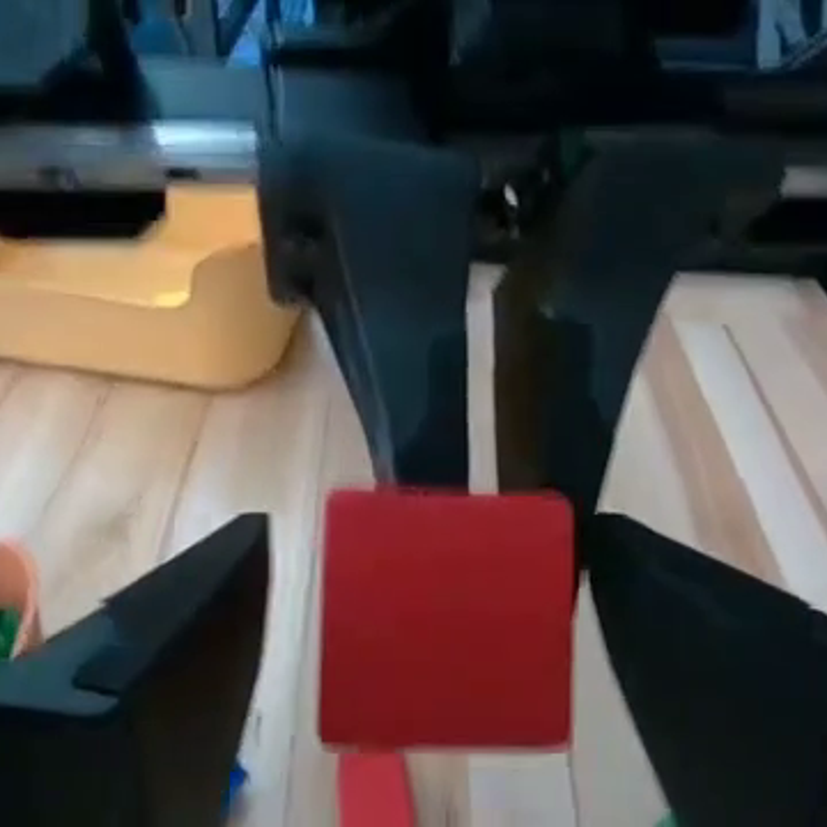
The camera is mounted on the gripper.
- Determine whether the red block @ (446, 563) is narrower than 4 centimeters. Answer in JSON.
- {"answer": true}
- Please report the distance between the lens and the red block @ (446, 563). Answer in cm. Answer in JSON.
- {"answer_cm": 8.9}
